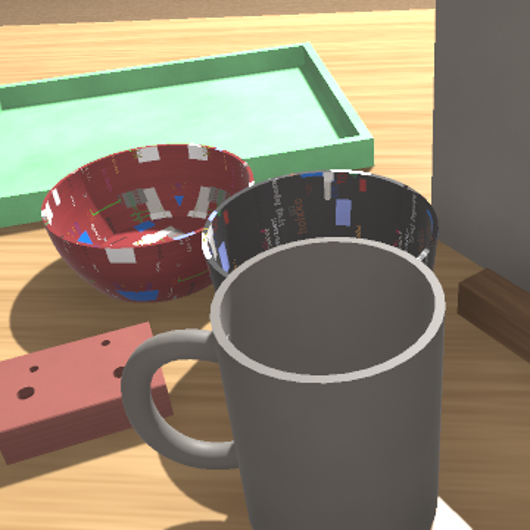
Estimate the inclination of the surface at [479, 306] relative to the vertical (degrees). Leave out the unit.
1

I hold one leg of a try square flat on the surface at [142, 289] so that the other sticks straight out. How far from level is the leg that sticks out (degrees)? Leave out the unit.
24

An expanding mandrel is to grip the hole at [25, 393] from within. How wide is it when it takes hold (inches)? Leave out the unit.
0.3

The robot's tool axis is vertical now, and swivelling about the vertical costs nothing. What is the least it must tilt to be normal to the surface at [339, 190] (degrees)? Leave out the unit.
86

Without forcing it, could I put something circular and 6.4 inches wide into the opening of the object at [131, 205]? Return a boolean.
False

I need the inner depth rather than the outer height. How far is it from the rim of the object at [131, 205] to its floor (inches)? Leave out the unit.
1.6

